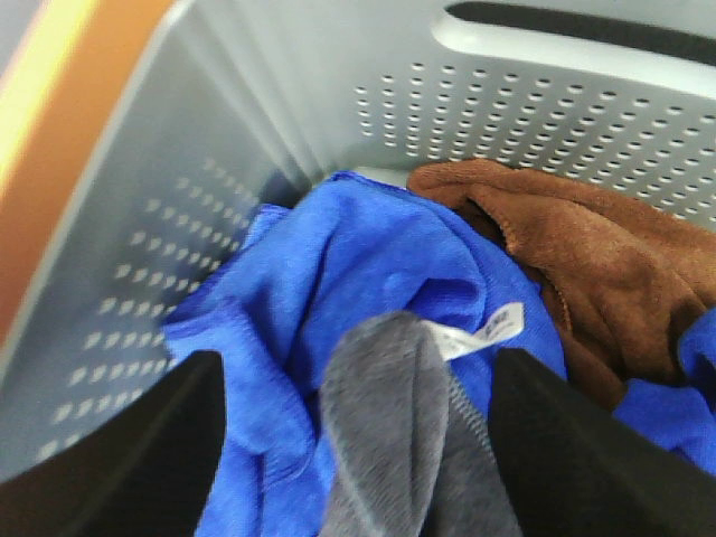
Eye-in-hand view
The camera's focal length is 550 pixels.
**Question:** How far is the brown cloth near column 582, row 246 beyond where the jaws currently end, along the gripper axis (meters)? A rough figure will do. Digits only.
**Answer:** 0.12

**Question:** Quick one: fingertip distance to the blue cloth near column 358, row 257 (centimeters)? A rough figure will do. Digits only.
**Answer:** 10

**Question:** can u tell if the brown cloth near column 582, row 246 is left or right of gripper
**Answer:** right

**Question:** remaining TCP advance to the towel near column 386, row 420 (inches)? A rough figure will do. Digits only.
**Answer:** 1

